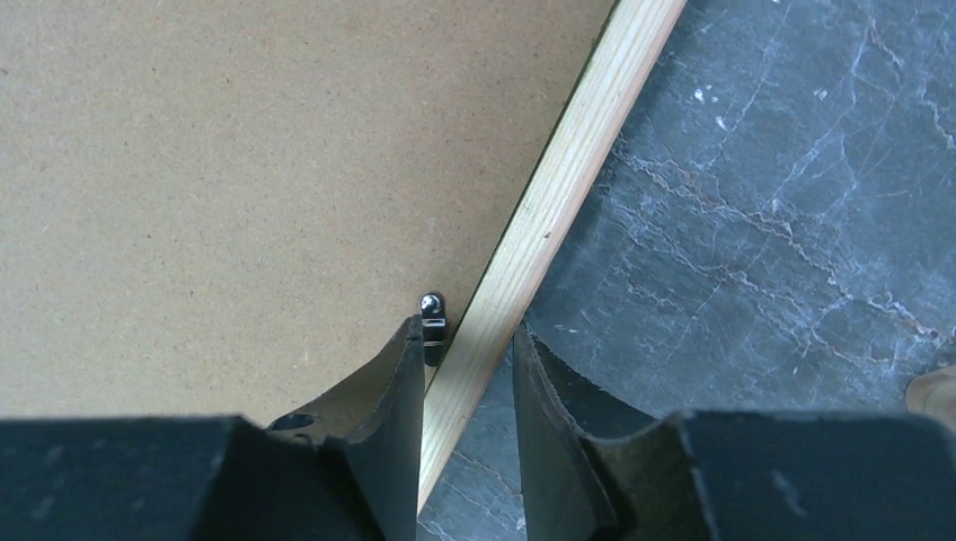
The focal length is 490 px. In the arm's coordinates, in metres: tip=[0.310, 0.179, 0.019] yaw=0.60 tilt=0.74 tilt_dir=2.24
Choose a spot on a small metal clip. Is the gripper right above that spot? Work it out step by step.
Small metal clip: at (433, 301)
Going straight down, the gripper lands at: (471, 328)
Offset right in the picture: about -0.012 m
Offset up in the picture: about 0.007 m
Picture right, in the arm's axes = (cos(yaw), sin(yaw)) = (cos(0.60), sin(0.60)) = (0.825, 0.565)
Picture up, in the arm's axes = (-sin(yaw), cos(yaw)) = (-0.565, 0.825)
Move = offset right * picture right + offset up * picture up = -0.012 * (0.825, 0.565) + 0.007 * (-0.565, 0.825) = (-0.014, -0.001) m
Goal = tip + move = (0.310, 0.179) + (-0.014, -0.001) = (0.296, 0.178) m
Distance to move = sqrt((-0.014)^2 + (-0.001)^2) = 0.014 m
Lined up (within 0.02 m)? 0.014 < 0.02, so yes
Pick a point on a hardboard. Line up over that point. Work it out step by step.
Hardboard: at (270, 152)
Going straight down, the gripper lands at: (471, 328)
Offset right in the picture: about -0.062 m
Offset up in the picture: about 0.053 m
Picture right, in the arm's axes = (cos(yaw), sin(yaw)) = (cos(0.60), sin(0.60)) = (0.825, 0.565)
Picture up, in the arm's axes = (-sin(yaw), cos(yaw)) = (-0.565, 0.825)
Move = offset right * picture right + offset up * picture up = -0.062 * (0.825, 0.565) + 0.053 * (-0.565, 0.825) = (-0.081, 0.009) m
Goal = tip + move = (0.310, 0.179) + (-0.081, 0.009) = (0.229, 0.188) m
Distance to move = sqrt((-0.081)^2 + 0.009^2) = 0.081 m
Lined up already (within 0.02 m)? 0.081 >= 0.02, so no
